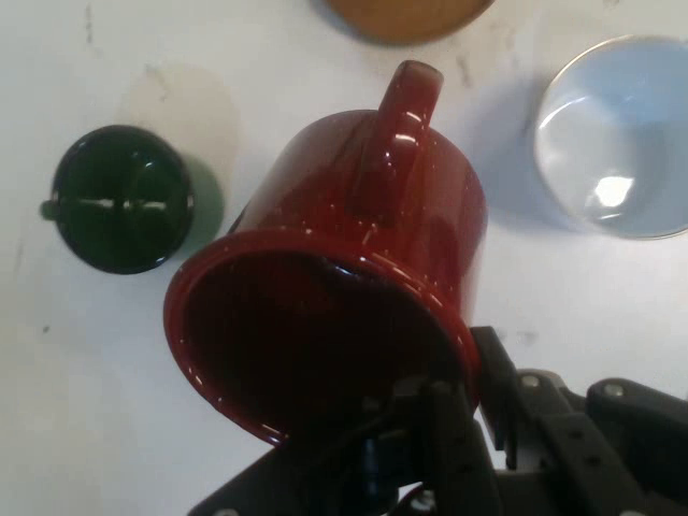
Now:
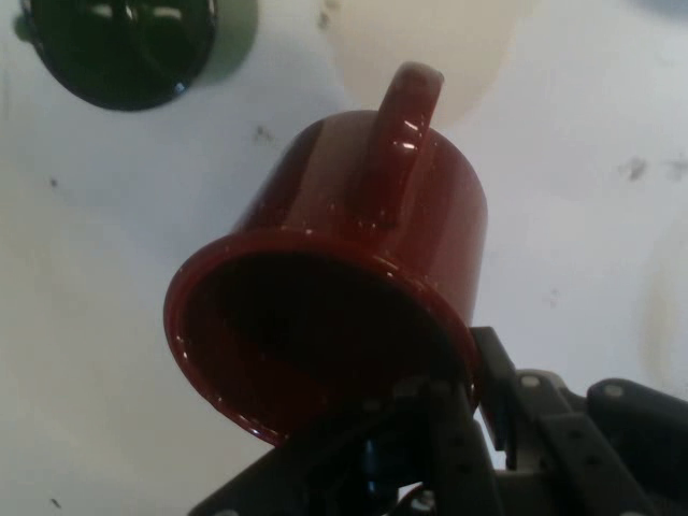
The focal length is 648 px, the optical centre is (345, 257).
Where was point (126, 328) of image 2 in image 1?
[97, 450]
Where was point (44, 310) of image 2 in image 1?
[30, 431]
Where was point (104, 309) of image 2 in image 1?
[82, 432]
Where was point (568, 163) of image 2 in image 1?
hidden
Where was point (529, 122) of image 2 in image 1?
hidden
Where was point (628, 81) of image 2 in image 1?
[488, 273]
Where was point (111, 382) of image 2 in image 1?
[76, 499]
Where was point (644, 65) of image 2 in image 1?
[498, 263]
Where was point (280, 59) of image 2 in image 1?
hidden
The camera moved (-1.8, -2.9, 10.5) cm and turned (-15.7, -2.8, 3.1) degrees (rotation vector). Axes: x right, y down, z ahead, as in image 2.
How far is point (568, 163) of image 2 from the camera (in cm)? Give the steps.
In image 1: hidden, so can't triangulate
Depth by eye ≈ 31.3 cm
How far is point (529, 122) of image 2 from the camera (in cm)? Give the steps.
In image 1: hidden, so can't triangulate
Depth by eye ≈ 30.9 cm
